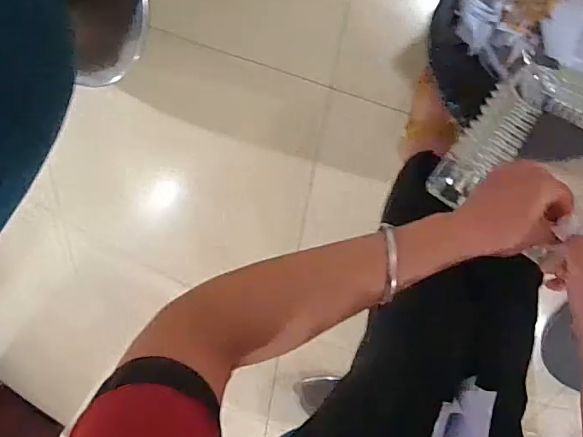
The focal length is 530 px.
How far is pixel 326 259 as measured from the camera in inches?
14.47

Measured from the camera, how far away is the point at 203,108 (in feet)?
3.52

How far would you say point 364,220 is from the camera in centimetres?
108.3

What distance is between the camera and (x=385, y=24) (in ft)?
2.60

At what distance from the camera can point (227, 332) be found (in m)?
0.33

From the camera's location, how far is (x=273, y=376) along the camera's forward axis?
5.468ft

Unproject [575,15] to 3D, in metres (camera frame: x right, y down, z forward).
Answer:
(0.315, -0.215, 0.488)

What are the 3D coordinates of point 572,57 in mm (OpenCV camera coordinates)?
(312, -170, 503)

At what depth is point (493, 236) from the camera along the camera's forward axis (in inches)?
14.41

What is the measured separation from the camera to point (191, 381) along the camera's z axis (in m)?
0.30

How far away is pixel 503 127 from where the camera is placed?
483 mm
